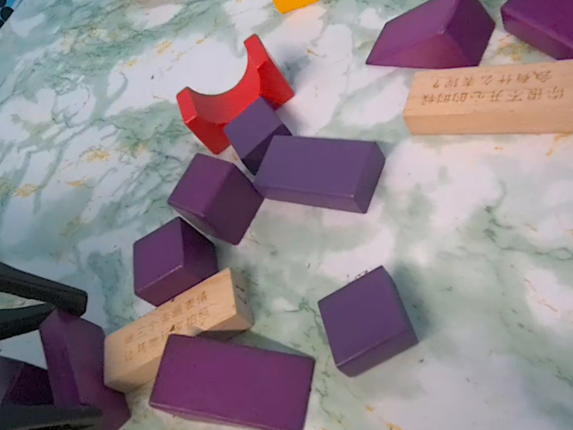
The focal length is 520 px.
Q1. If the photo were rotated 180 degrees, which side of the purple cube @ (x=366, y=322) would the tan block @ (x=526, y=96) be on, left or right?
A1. left

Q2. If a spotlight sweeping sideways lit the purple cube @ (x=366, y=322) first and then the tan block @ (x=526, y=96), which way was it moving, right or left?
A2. right

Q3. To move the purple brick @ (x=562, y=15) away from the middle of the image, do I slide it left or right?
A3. right

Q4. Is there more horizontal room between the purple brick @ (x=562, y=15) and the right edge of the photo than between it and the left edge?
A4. no

